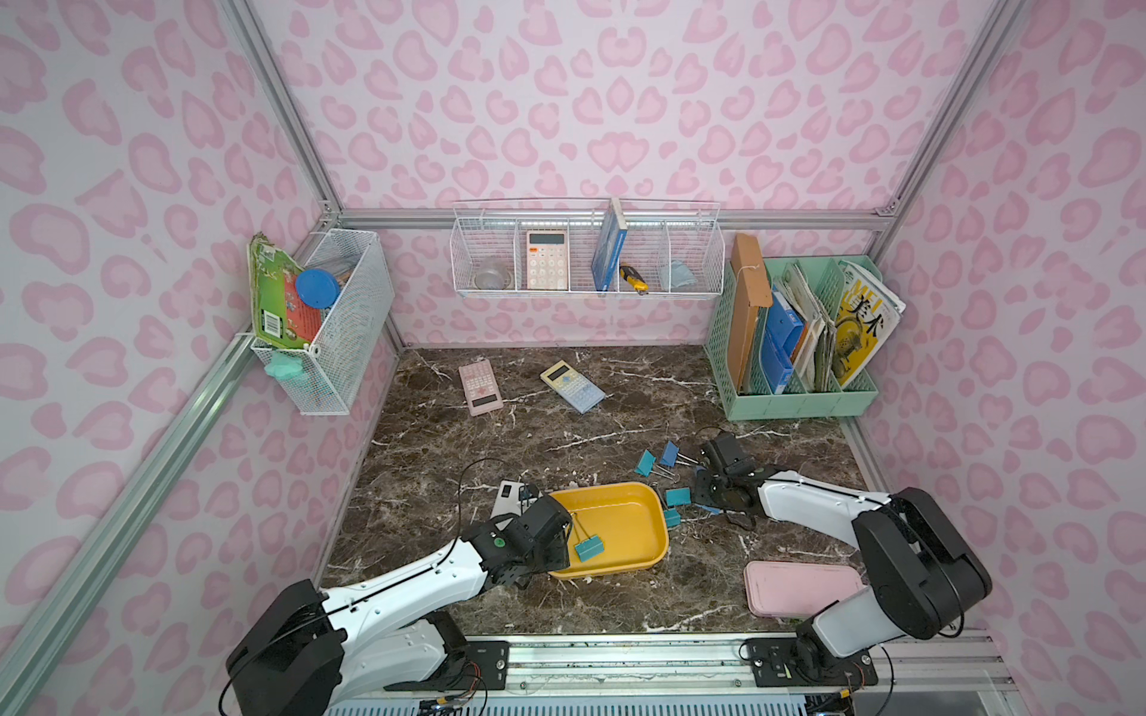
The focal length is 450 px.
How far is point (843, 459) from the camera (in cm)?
100.4
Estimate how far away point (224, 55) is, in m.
0.69
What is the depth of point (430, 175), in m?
0.92
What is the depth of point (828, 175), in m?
0.92
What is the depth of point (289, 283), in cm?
75.5
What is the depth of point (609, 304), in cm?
118.2
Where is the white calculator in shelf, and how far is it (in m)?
(545, 252), 0.955 m
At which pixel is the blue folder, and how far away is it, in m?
(784, 327), 0.979 m
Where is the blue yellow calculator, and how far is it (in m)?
(580, 391), 1.110 m
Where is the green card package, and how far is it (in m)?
(280, 318), 0.707 m
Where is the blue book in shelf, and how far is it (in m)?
(609, 250), 0.896 m
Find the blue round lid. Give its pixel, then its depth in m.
(319, 289), 0.764 m
